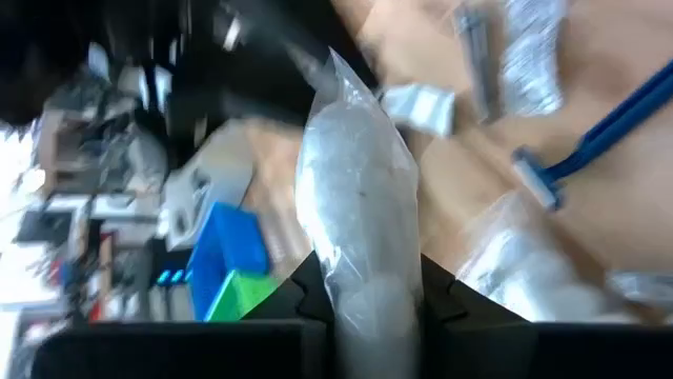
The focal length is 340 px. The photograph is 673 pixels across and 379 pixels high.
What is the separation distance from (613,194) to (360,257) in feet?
0.507

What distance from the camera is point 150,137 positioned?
0.167 metres

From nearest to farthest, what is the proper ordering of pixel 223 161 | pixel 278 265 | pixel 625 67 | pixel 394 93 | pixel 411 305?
pixel 411 305 → pixel 625 67 → pixel 394 93 → pixel 278 265 → pixel 223 161

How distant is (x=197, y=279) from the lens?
1.686 feet

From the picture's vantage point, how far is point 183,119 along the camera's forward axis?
0.486 ft

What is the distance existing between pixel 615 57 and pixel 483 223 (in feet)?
0.348

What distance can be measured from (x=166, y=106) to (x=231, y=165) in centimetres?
33.8

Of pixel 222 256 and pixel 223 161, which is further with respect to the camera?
pixel 222 256

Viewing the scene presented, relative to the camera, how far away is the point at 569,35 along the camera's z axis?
17.7cm

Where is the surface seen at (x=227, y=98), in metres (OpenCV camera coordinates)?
(-0.046, -0.039, 0.140)

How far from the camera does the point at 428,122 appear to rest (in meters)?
0.249

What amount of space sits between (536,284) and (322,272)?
0.127 m

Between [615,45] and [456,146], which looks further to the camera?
[456,146]

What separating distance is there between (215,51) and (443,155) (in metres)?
0.160

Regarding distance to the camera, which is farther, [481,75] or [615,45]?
[481,75]

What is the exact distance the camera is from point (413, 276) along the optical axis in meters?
0.068

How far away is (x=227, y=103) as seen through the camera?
143mm

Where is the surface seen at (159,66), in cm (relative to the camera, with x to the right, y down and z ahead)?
(-7.6, -5.3, 14.3)

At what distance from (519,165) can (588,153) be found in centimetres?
3.6

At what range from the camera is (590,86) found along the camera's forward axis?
6.60 inches

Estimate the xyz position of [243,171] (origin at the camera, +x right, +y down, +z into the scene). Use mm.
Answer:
(-136, -31, 486)

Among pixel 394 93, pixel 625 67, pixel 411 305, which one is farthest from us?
pixel 394 93

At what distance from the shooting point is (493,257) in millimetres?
180
